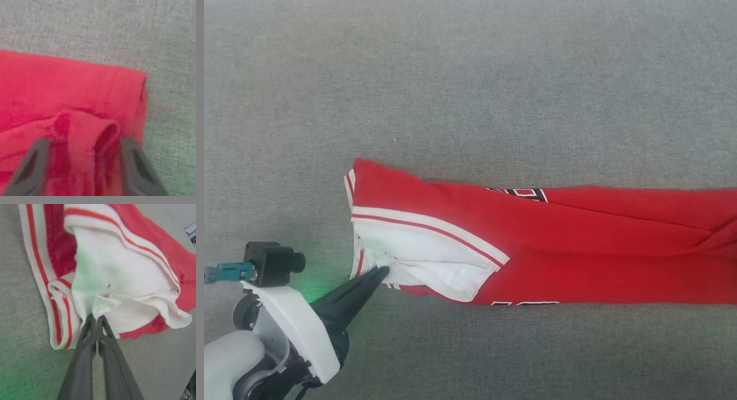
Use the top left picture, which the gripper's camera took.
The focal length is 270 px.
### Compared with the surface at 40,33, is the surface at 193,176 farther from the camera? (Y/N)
N.

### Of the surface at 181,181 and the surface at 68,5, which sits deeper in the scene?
The surface at 68,5.

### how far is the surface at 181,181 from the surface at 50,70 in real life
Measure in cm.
Around 8.2cm.

